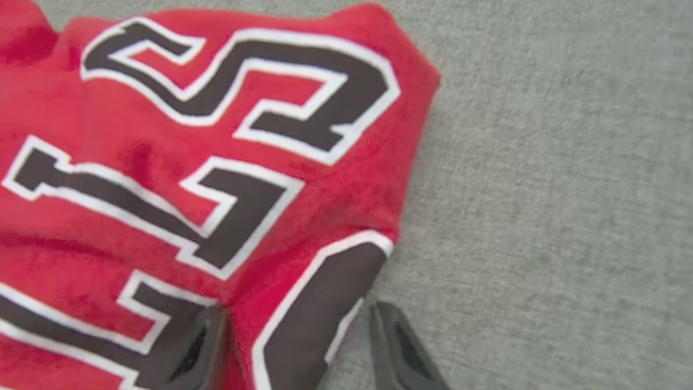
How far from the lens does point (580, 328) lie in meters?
0.085

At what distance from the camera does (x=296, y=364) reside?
3.34 inches

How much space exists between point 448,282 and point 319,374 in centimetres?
3.2

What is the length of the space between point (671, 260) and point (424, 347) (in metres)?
0.048

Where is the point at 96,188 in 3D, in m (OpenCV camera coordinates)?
(-0.051, -0.002, 0.089)

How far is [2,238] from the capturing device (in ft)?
0.278

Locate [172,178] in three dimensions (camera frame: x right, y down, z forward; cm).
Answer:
(-3.6, -0.4, 9.1)

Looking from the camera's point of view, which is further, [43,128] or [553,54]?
[553,54]

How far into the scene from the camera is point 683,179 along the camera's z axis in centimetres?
9.8

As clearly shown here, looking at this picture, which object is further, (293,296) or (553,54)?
(553,54)

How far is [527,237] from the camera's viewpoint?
0.314ft

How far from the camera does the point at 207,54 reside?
103mm

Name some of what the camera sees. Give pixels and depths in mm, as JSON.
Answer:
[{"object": "lettered cloth", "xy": [75, 187], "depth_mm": 90}]

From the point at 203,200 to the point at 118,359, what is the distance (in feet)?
0.120

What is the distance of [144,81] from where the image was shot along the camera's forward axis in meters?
0.099

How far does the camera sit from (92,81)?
0.322 ft

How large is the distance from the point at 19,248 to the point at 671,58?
0.150m

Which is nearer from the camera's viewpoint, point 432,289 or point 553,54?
point 432,289
